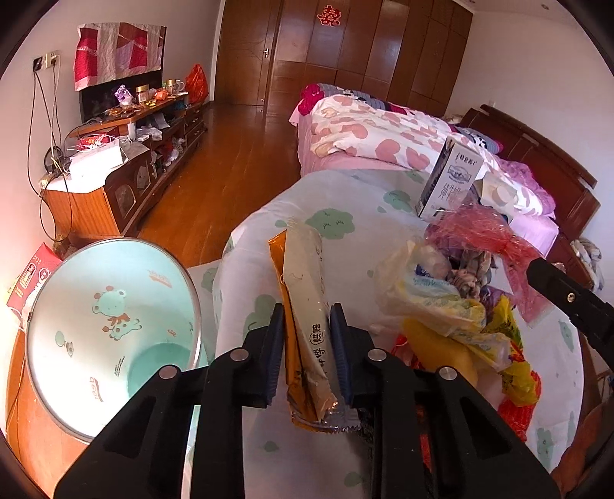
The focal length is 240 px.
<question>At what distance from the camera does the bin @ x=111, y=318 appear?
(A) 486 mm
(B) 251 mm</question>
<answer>B</answer>
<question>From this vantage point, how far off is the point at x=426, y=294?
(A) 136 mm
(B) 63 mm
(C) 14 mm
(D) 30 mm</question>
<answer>A</answer>
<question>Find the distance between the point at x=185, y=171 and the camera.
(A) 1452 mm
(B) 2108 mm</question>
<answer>A</answer>
